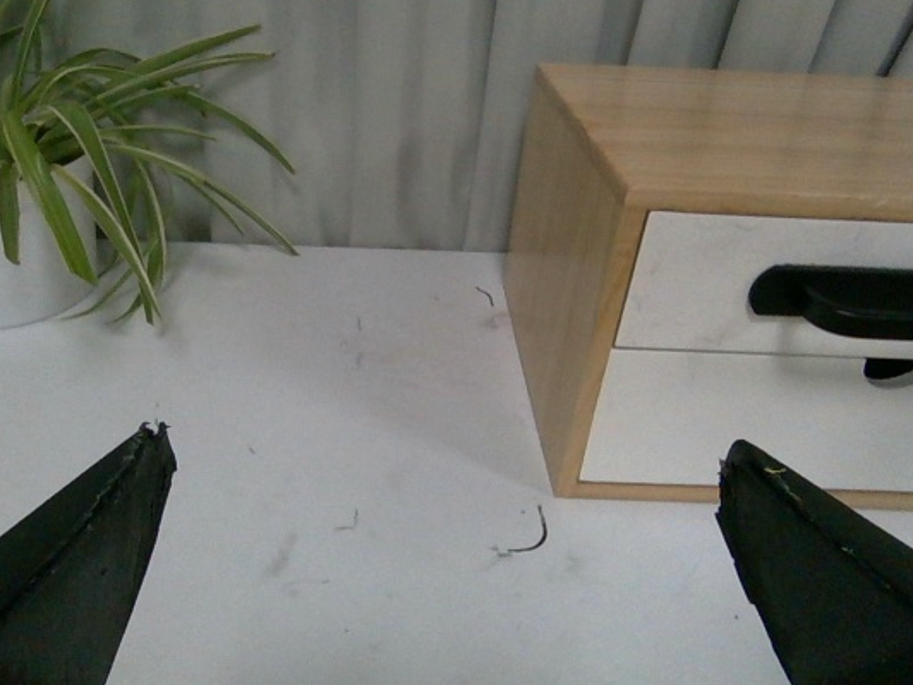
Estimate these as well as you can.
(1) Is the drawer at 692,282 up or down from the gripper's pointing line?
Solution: Down.
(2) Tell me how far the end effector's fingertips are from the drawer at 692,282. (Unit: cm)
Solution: Roughly 28.5 cm.
